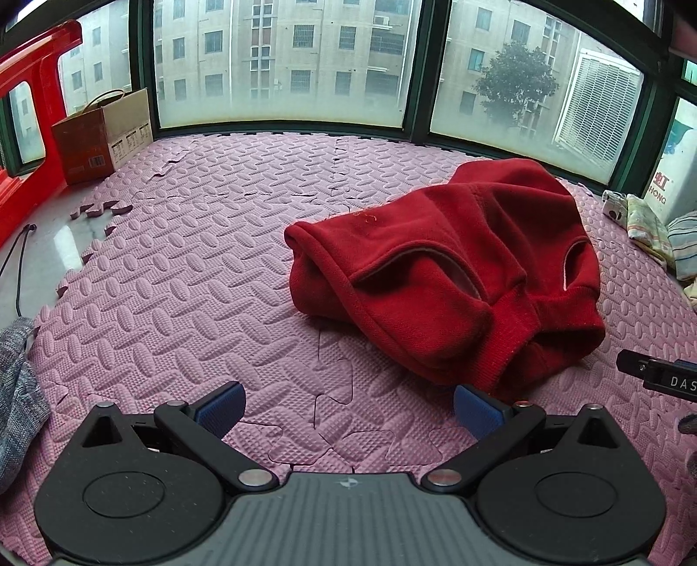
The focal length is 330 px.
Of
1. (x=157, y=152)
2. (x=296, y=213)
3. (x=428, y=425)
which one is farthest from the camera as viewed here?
(x=157, y=152)

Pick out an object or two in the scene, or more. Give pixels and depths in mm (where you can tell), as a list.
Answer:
- crumpled red fleece garment (453,269): 193 mm
- cardboard box (102,138): 392 mm
- pink foam mat (196,279): 261 mm
- grey knit cloth (18,392)

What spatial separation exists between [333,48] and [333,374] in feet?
2.064

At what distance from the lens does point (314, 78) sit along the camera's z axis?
542mm

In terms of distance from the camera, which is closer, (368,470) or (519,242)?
(368,470)

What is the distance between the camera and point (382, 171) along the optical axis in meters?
0.458

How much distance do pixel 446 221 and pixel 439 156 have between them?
1.319 ft

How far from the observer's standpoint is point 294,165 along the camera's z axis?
0.447 metres

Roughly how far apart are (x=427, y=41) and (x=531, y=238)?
1.581 feet

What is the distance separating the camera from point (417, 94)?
0.537 metres

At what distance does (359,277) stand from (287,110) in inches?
22.49

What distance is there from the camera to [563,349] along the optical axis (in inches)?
8.72

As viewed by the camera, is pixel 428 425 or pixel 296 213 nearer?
pixel 428 425

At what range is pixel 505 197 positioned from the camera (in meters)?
0.251

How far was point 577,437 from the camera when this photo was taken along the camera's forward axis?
0.065 meters

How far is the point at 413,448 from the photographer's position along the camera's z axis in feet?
0.574

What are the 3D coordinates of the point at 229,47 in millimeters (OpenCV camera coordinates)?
(-249, -538, 473)

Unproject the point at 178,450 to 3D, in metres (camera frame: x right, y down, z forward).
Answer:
(-0.049, 0.041, 0.076)
